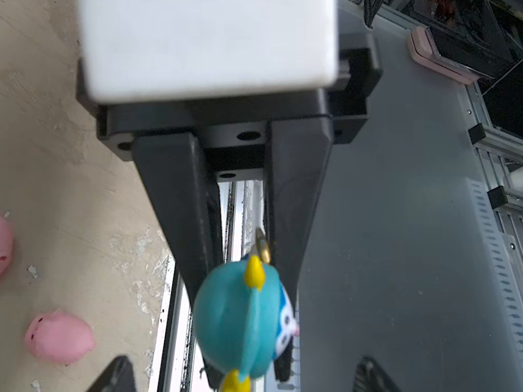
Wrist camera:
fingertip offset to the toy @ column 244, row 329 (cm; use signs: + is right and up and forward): (+0.0, +1.6, +0.2)
